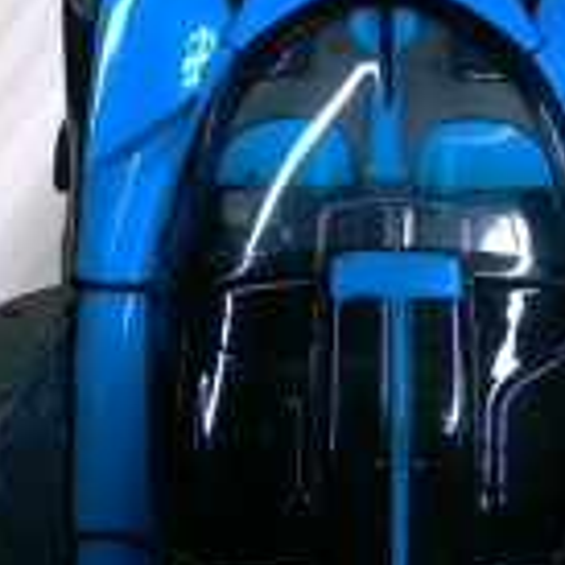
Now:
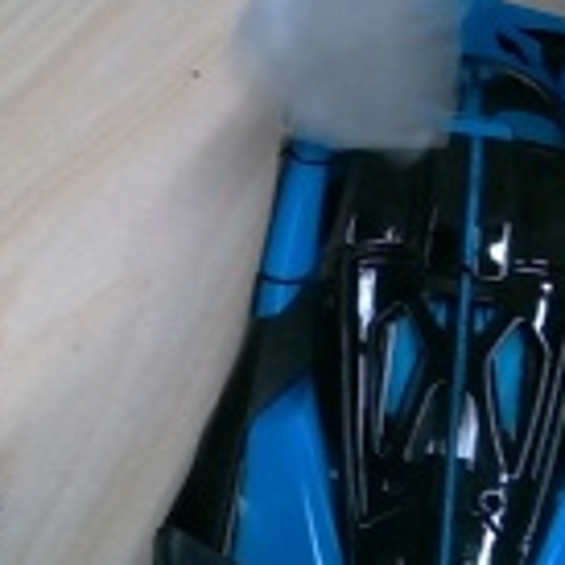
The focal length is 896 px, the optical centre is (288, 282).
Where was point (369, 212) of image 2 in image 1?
moved
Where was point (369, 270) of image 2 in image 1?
moved
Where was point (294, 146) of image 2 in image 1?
moved
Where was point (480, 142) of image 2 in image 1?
moved
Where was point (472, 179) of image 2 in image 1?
moved
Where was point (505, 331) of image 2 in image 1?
moved
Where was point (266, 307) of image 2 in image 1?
moved
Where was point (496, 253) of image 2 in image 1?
moved
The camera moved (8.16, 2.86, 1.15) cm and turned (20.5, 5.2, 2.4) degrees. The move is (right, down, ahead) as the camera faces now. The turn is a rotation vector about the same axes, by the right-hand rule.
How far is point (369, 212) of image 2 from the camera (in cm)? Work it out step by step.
In image 1: it moved, so can't triangulate
Estimated depth ≈ 13.8 cm
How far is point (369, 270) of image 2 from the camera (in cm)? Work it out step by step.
In image 1: it moved, so can't triangulate
Estimated depth ≈ 13.1 cm
